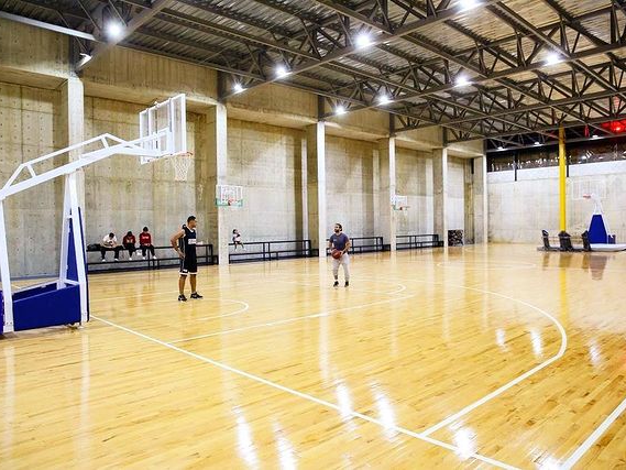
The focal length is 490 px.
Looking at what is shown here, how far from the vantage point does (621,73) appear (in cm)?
2037

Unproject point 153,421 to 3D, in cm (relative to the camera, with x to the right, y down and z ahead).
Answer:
(-129, 151, 395)

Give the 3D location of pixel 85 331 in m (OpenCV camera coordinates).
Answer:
(-3.52, 1.50, 7.56)

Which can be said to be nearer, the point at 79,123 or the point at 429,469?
the point at 429,469

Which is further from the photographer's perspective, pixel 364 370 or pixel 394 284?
pixel 394 284

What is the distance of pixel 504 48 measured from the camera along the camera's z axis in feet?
57.0

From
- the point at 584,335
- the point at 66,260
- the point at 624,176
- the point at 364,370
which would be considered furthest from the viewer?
the point at 624,176

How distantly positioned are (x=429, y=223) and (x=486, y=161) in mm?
7671

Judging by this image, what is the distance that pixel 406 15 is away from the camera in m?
12.8

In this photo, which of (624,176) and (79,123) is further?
(624,176)

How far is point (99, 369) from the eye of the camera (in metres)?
5.52

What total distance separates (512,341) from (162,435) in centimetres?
462

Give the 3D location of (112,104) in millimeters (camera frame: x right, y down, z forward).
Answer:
(-7397, -4839, 18032)

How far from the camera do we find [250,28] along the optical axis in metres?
15.5

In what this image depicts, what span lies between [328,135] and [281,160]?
146 inches

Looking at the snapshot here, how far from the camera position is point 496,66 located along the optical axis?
19315mm

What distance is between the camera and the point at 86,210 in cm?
1729

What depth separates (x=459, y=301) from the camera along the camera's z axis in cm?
974

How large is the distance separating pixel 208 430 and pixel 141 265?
52.4ft

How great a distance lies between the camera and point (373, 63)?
19.0 metres

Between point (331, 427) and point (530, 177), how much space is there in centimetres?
3354

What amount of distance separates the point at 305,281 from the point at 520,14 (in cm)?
1015

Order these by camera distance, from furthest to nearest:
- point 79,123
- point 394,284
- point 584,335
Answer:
point 79,123, point 394,284, point 584,335
